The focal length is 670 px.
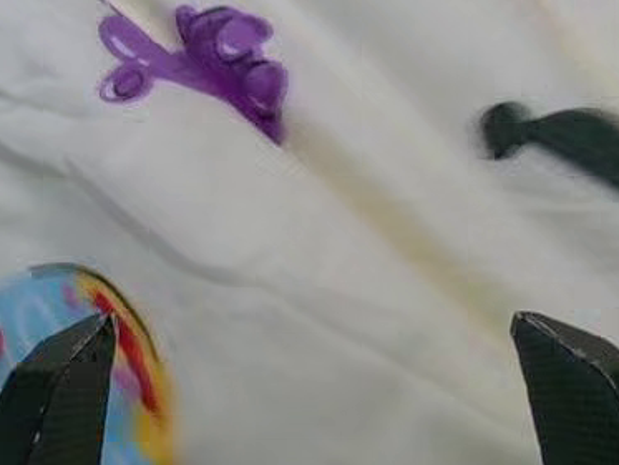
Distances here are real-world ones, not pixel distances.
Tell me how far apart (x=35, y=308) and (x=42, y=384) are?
163mm

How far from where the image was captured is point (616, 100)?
247 mm

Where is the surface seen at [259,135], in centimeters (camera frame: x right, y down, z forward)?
(-1.9, -3.6, 25.0)

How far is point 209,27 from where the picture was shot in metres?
0.29

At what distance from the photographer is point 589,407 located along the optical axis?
0.09m

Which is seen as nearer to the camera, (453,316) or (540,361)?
(540,361)

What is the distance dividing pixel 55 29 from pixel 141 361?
0.524 ft

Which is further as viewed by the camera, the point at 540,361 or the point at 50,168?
the point at 50,168

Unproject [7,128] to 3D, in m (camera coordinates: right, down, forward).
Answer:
(-0.120, -0.041, 0.260)

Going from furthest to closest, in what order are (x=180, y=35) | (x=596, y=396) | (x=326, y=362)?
(x=180, y=35), (x=326, y=362), (x=596, y=396)

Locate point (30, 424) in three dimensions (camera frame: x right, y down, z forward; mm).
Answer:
(-33, 22, 76)

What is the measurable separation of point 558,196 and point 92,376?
182mm

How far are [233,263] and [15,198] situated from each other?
0.303ft

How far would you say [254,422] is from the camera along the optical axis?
0.680ft

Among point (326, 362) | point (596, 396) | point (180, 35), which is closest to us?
point (596, 396)

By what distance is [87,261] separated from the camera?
0.23m

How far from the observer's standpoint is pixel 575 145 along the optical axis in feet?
0.79

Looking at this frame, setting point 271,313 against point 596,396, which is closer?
point 596,396

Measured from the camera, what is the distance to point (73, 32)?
0.29 metres

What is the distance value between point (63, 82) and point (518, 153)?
181mm

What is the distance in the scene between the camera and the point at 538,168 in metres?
0.24

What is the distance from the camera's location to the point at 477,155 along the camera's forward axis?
0.25m
